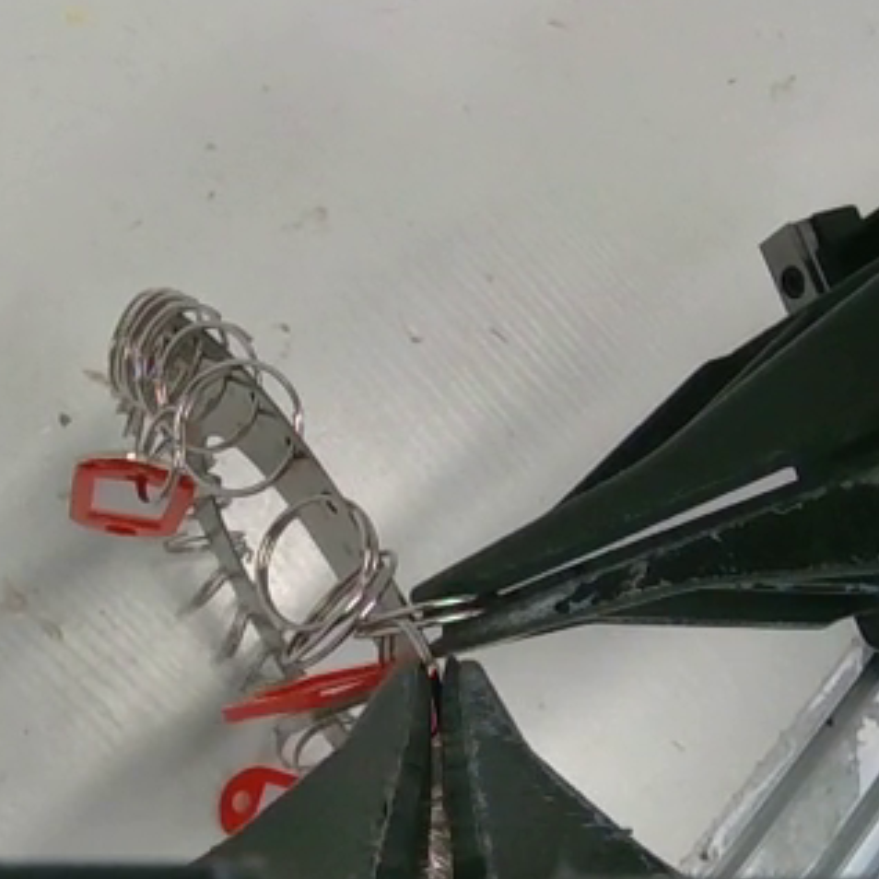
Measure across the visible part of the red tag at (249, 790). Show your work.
Physical size ≈ 2.1 cm
Edges: (220, 816), (277, 768)
Size in pixels = √((277 − 220)² + (816 − 768)²) = 75 px
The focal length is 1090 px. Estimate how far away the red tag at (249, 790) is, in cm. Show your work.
Distance = focal length × physical size / size in pixels = 1090 × 2.1 / 75 = 30.5 cm
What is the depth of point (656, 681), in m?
0.362
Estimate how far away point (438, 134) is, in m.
0.369
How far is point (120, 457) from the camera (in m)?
0.313
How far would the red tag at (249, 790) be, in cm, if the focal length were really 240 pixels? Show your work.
Distance = focal length × physical size / size in pixels = 240 × 2.1 / 75 = 6.7 cm
